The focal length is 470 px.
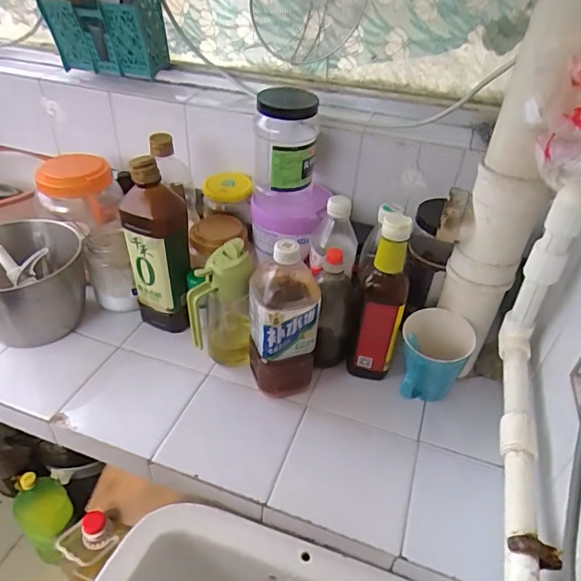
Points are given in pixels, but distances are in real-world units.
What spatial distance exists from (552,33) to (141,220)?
1.626 ft

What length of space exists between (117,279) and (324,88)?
18.16 inches

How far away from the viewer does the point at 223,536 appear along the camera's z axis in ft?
1.739

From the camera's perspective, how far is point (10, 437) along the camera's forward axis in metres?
1.080

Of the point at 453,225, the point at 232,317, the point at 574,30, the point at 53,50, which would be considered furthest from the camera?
the point at 53,50

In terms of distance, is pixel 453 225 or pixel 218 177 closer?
pixel 453 225

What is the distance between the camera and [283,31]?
2.432 feet

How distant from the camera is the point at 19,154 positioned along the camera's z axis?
3.218ft

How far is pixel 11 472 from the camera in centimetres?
115.7

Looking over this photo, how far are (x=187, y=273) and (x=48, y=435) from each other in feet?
0.949

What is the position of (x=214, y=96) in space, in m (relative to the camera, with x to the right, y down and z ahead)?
(-0.130, -0.332, 0.803)

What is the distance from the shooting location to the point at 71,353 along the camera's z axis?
0.712 m

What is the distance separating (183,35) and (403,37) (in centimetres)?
39.9

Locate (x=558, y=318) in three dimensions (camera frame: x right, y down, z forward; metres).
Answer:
(0.303, 0.032, 0.542)

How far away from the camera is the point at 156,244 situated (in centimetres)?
63.8

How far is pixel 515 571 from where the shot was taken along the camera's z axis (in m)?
0.376

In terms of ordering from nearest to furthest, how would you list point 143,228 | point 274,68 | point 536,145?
1. point 536,145
2. point 143,228
3. point 274,68

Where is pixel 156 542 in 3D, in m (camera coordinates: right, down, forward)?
(-0.152, 0.285, 0.525)

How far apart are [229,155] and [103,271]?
1.023 feet

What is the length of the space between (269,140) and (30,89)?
508mm

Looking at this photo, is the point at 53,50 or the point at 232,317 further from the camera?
the point at 53,50

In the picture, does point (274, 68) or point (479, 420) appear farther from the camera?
point (274, 68)

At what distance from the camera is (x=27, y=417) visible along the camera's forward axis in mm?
613
